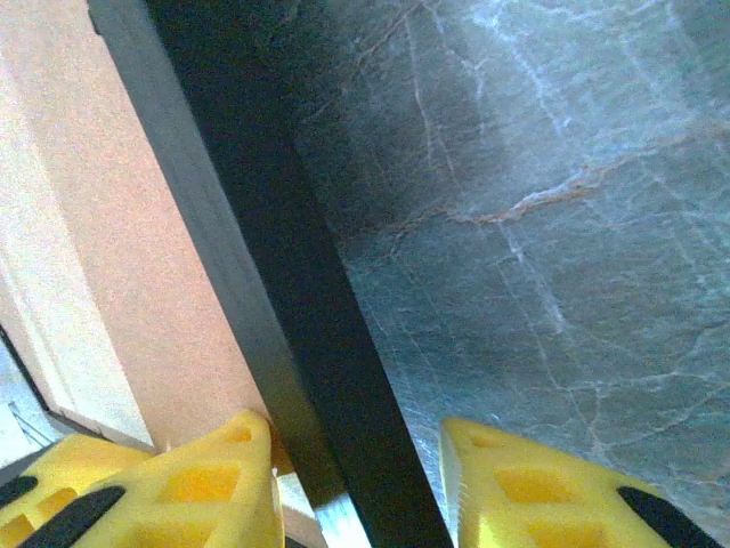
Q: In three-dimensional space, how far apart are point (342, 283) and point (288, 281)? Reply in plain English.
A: About 11 millimeters apart.
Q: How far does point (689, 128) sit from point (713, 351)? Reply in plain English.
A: The distance is about 36 millimeters.
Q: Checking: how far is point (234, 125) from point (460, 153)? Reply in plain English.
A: approx 42 millimeters
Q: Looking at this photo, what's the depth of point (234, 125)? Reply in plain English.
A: Estimated at 67 millimeters.
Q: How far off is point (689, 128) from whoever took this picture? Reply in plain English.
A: I'd estimate 63 millimeters.
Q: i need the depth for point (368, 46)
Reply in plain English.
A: Approximately 88 millimeters.
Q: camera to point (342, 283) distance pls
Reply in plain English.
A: The depth is 75 millimeters.
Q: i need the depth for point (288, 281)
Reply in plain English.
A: Close to 68 millimeters.
